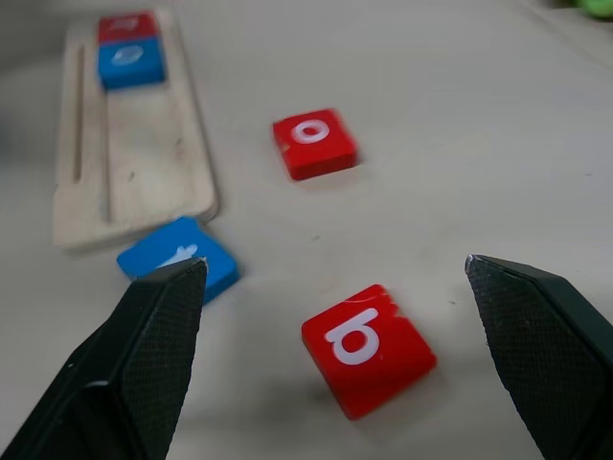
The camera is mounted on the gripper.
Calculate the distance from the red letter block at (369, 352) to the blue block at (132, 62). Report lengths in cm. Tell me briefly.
Just about 18.0 cm.
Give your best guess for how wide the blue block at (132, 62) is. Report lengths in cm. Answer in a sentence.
I'd put it at 3.3 cm.
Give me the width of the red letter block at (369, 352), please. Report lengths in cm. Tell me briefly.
Probably around 3.0 cm.
